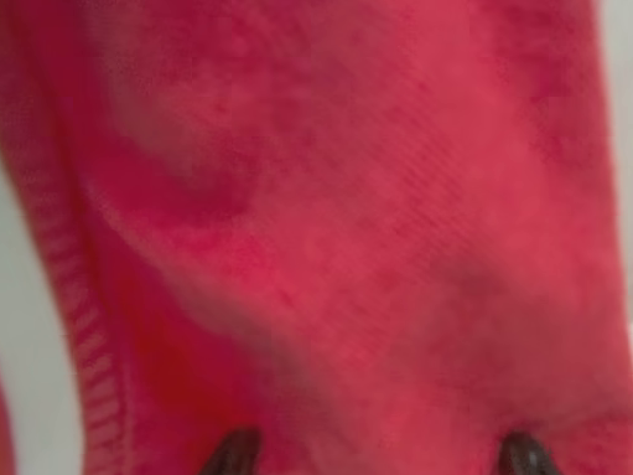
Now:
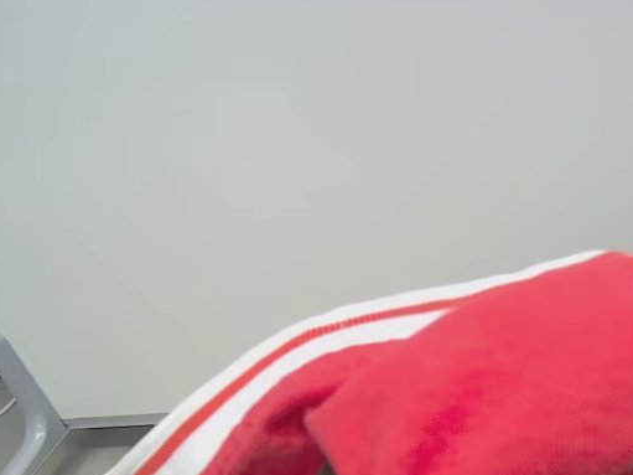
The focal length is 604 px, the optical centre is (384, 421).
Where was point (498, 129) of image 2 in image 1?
out of view
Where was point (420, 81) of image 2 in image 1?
out of view
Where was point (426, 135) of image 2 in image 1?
out of view
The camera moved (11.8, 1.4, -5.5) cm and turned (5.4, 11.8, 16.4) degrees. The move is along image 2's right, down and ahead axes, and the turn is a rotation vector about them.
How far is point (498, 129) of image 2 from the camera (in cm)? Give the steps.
Same point in image 1: out of view, so can't triangulate
Depth ≈ 56.4 cm
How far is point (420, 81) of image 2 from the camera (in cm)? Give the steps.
Same point in image 1: out of view, so can't triangulate
Depth ≈ 54.5 cm
